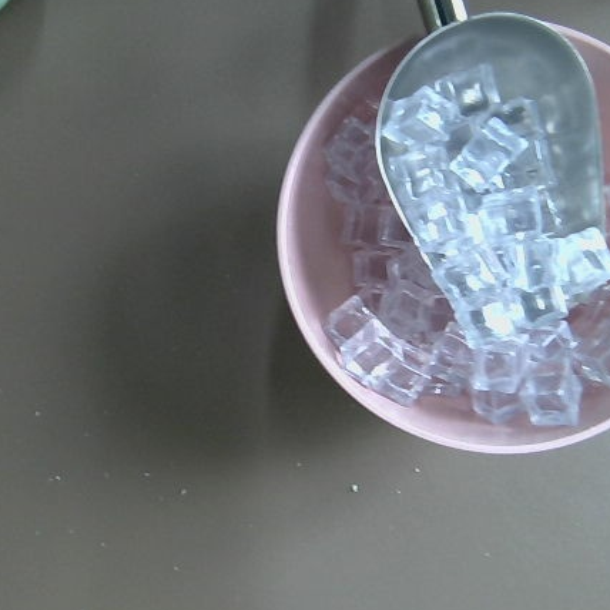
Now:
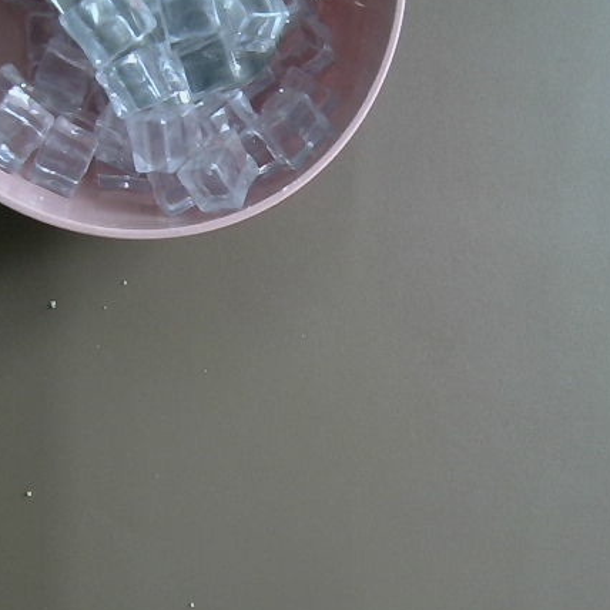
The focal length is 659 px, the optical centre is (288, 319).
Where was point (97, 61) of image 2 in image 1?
[455, 303]
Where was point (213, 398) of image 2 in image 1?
[495, 580]
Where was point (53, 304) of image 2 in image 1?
[355, 488]
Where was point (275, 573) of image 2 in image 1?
out of view
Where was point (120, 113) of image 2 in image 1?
[469, 342]
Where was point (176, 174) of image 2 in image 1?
[507, 390]
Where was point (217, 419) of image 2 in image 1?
[499, 602]
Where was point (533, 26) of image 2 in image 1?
out of view
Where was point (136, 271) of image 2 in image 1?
[427, 459]
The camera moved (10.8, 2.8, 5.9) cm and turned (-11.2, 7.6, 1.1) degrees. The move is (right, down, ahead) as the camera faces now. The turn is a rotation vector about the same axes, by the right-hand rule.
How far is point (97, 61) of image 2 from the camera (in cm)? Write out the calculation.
Same point in image 1: (455, 303)
Lens distortion: small
With the camera's turn undone = (455, 303) rotated by (11.2, -7.6, -1.1) degrees = (366, 171)
Parallax in x = 366 - 97 = 269 px
Pixels from centre = 366 - 288 = 78 px
Depth = (focal length · move right - pixels from centre · move ahead) / parallax = (659 · 10.8 - 78 · 5.9) / 269 = (7117.2 - 460.2) / 269 = 6657 / 269 = 24.7 cm
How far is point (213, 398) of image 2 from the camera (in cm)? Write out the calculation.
Same point in image 1: (495, 580)
Lens distortion: small
With the camera's turn undone = (495, 580) rotated by (11.2, -7.6, -1.1) degrees = (397, 431)
Parallax in x = 397 - 213 = 184 px
Pixels from centre = 397 - 288 = 109 px
Depth = (focal length · move right - pixels from centre · move ahead) / parallax = (659 · 10.8 - 109 · 5.9) / 184 = (7117.2 - 643.1) / 184 = 6474.1 / 184 = 35.2 cm
